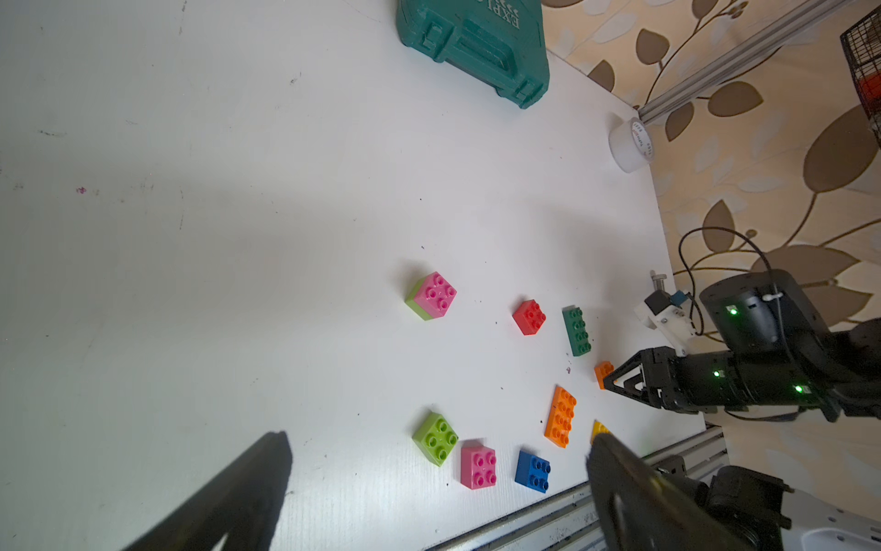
Prompt: Which of the small orange brick @ <561, 416> and the pink brick @ <478, 458> is closer to the fingertips of the robot arm?
Response: The pink brick.

